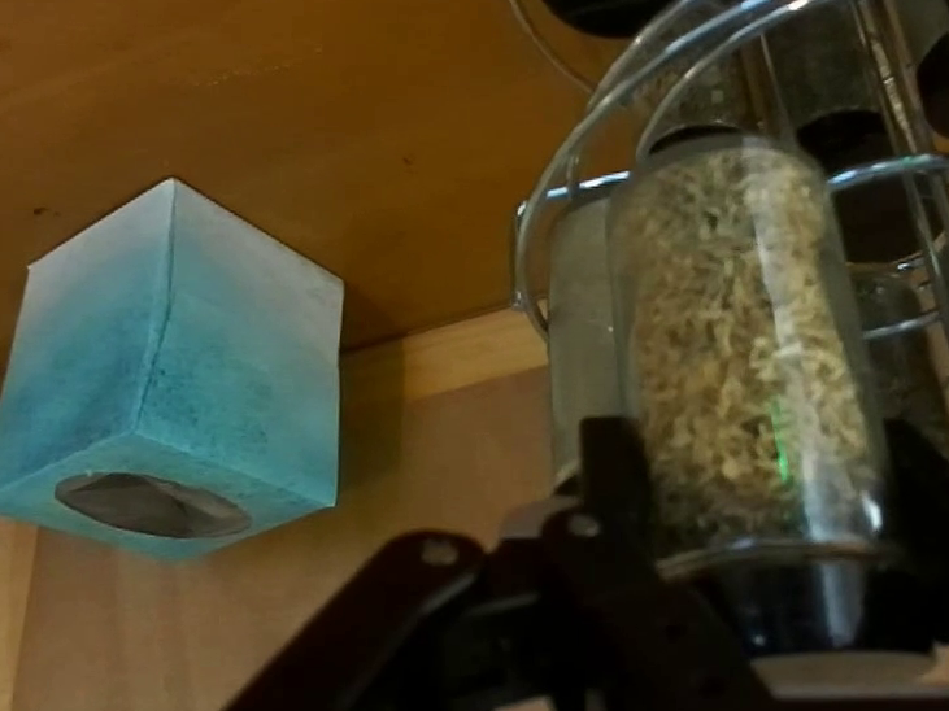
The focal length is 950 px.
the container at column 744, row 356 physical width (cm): 3.9
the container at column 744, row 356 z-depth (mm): 147
